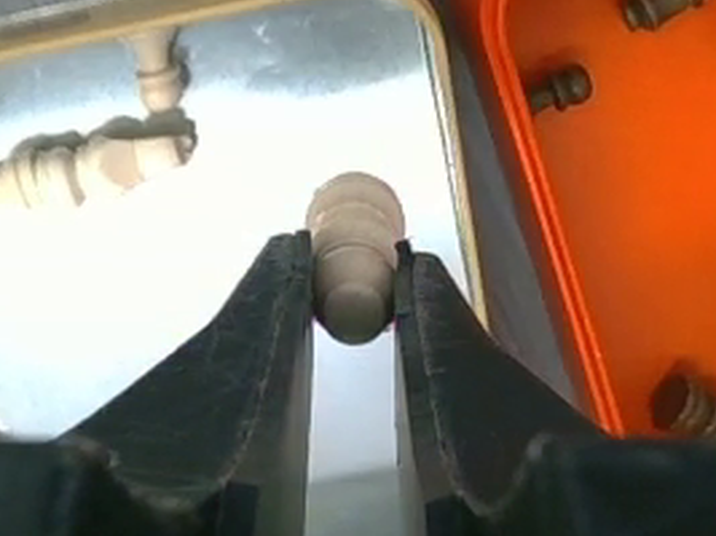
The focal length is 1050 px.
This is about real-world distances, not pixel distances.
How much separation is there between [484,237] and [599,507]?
0.853 feet

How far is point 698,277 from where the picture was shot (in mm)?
301

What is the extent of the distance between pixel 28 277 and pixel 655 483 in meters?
0.270

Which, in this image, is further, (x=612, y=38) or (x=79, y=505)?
(x=612, y=38)

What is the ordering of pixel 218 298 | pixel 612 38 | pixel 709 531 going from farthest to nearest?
pixel 218 298 > pixel 612 38 > pixel 709 531

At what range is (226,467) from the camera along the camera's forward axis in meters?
0.074

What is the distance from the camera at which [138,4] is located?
24.4 cm

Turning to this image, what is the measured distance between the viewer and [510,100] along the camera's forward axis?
22.6cm

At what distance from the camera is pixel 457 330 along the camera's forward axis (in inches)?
4.32

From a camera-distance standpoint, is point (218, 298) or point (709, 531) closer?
point (709, 531)

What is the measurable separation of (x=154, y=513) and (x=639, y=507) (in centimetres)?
1.9

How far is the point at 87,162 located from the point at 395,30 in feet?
0.277

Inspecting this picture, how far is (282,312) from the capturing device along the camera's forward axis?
0.115 m

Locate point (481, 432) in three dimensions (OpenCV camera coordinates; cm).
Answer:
(1.0, 1.3, 8.4)

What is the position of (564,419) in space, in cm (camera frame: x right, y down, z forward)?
(1.7, 1.2, 8.8)

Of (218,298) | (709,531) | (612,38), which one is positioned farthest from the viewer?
(218,298)

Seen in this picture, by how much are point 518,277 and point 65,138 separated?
13.0 cm

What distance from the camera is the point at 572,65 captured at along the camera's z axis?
26.7cm

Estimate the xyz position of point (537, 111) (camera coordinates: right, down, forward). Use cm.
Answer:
(4.6, -4.1, 26.9)

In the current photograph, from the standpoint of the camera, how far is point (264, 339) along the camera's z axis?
106 mm

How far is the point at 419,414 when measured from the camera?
90 mm

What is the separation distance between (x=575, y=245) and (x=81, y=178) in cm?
13.5
